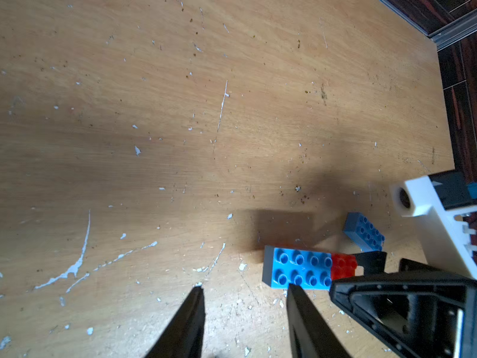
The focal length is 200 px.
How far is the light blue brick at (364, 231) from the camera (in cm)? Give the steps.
Actual size ≈ 3.5 cm
Edges: (354, 242), (372, 224)
Size in the image = √((372 - 354)² + (242 - 224)²) = 25 px
Depth = focal length · actual size / size in the image = 200 · 3.5 / 25 = 28.0 cm
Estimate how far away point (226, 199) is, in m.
0.22
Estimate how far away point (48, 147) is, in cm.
15.5
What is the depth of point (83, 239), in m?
0.16
